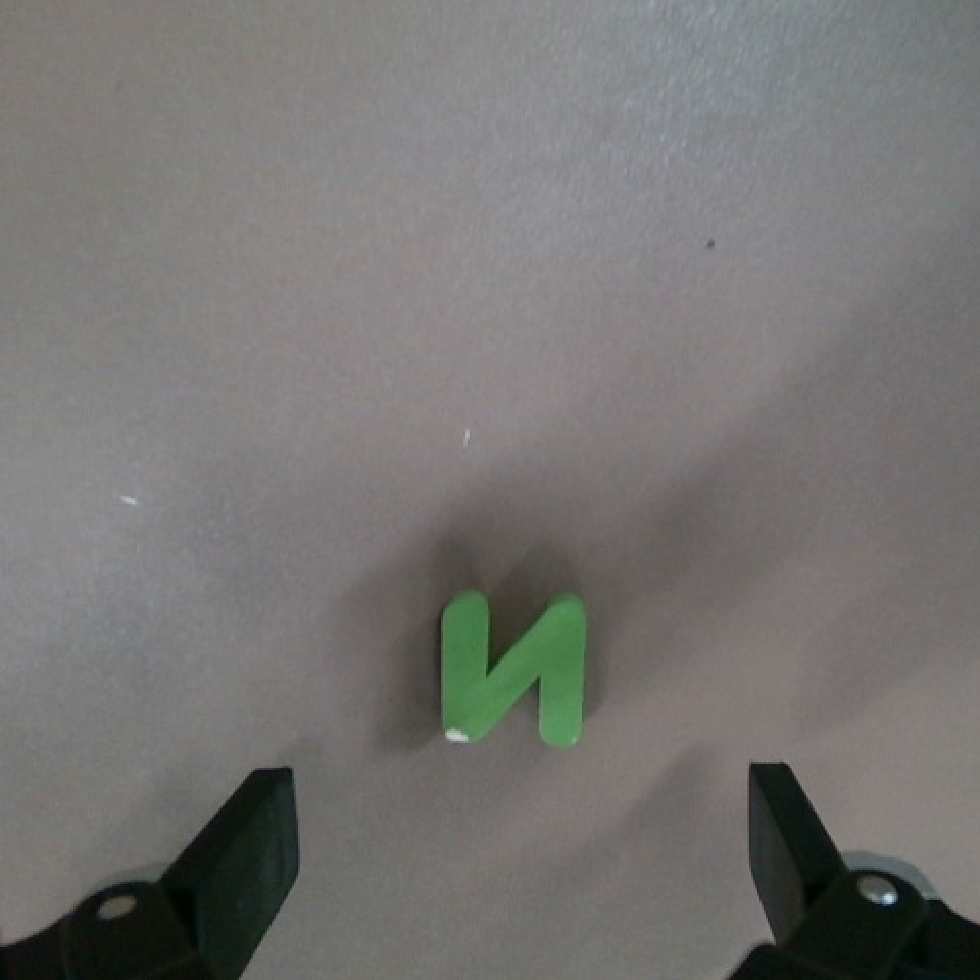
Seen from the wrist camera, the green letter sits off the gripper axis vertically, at 3cm up.
